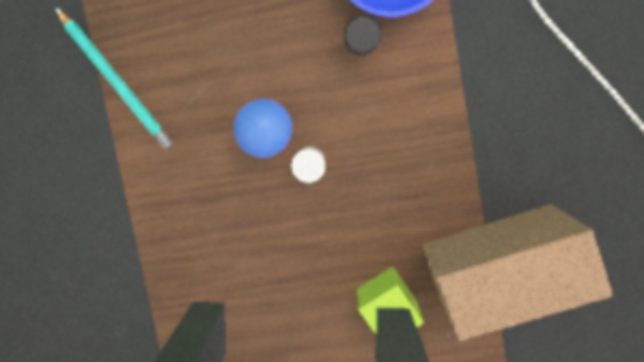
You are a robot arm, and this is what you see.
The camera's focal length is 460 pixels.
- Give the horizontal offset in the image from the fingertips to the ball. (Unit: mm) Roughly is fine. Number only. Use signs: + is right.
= -33
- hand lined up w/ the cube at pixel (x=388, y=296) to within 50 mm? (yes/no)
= No
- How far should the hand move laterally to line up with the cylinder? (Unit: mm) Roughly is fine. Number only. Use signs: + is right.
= +32
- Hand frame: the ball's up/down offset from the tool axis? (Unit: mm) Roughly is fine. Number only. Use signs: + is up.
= +60
